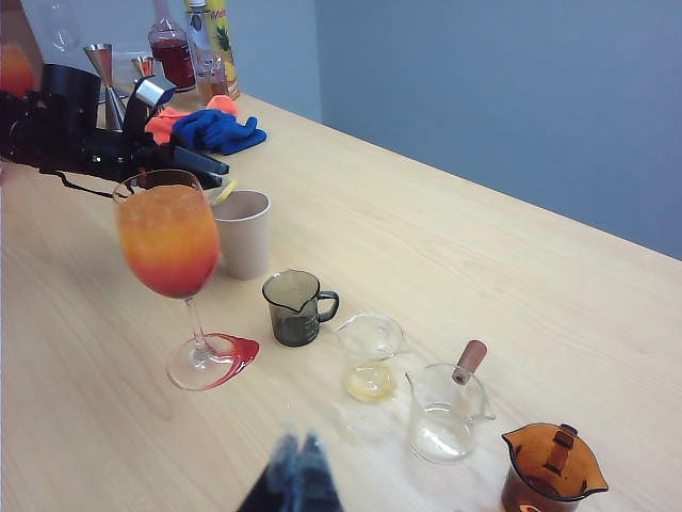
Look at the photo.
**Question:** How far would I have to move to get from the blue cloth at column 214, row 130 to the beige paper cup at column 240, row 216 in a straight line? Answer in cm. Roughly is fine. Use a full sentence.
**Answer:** The segment joining the blue cloth at column 214, row 130 and the beige paper cup at column 240, row 216 has a length of 35 cm.

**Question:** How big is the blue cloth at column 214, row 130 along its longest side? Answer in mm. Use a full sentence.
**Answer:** The overall length of the blue cloth at column 214, row 130 works out to 168 mm.

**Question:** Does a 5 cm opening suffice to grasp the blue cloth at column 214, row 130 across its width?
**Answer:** No.

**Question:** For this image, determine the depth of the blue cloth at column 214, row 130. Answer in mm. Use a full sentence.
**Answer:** Along the camera's viewing axis, the blue cloth at column 214, row 130 is 892 mm out.

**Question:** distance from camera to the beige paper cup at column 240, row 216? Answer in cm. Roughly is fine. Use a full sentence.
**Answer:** In camera coordinates, the beige paper cup at column 240, row 216 has a depth of 61 cm.

